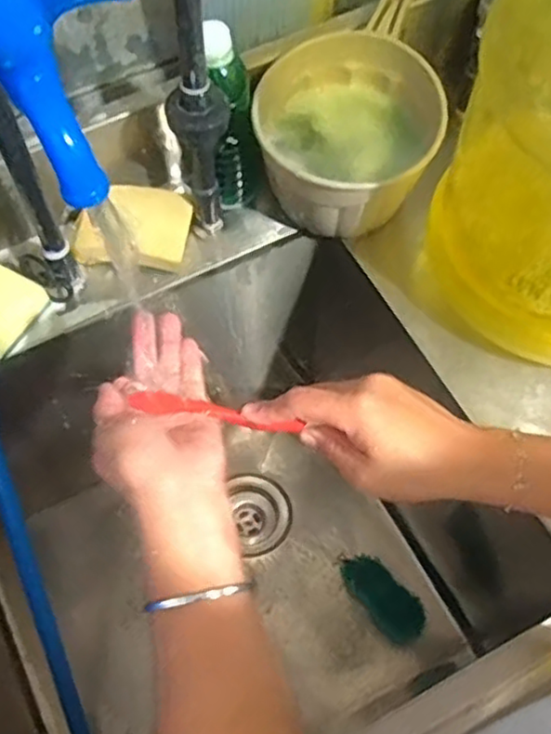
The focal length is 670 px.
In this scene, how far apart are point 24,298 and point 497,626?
0.658m

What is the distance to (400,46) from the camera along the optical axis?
64.8cm

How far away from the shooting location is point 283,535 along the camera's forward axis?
2.922ft

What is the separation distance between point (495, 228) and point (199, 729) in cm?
45.3

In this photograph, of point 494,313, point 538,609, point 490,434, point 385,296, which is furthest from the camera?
point 538,609

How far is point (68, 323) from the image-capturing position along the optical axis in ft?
2.115

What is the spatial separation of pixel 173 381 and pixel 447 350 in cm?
29.5

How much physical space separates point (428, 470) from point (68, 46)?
57.6cm

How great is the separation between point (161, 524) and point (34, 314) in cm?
34.1

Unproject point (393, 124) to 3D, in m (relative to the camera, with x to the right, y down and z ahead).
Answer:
(0.114, -0.233, 0.677)

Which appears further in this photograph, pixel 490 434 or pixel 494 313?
pixel 494 313

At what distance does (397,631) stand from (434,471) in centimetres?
51.4

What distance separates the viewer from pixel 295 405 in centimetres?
41.4

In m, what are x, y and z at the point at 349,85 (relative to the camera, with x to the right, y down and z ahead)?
(0.071, -0.270, 0.680)

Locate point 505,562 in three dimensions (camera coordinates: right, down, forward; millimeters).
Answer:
(281, 239, 806)

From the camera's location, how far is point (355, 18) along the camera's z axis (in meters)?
0.691

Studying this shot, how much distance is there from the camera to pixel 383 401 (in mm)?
404

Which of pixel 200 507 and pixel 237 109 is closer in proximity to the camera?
pixel 200 507

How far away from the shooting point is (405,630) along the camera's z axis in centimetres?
82.7

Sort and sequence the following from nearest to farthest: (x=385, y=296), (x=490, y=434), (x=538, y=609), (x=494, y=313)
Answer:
(x=490, y=434)
(x=494, y=313)
(x=385, y=296)
(x=538, y=609)

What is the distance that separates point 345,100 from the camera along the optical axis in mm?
680

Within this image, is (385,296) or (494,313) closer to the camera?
(494,313)

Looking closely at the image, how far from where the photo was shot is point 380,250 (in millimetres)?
706
